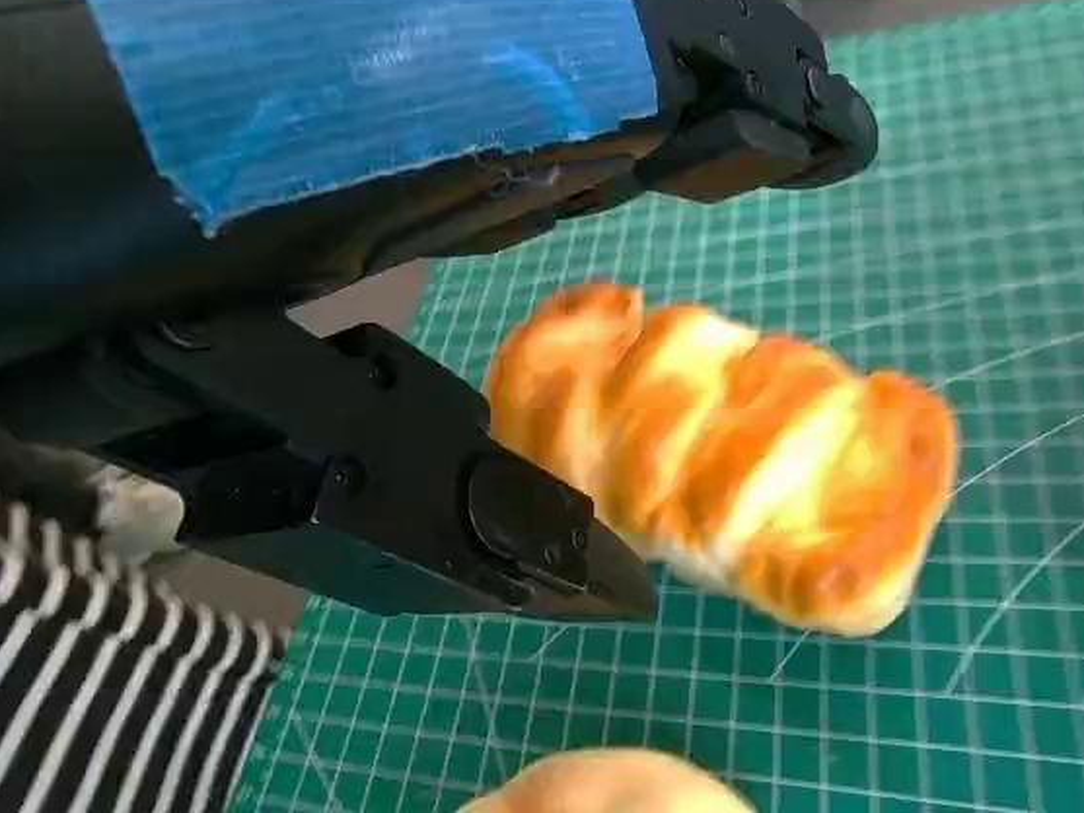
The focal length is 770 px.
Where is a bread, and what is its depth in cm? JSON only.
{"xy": [781, 473], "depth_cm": 15.7}
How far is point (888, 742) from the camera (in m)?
0.16
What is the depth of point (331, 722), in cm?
20.0
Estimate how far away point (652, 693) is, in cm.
17.9
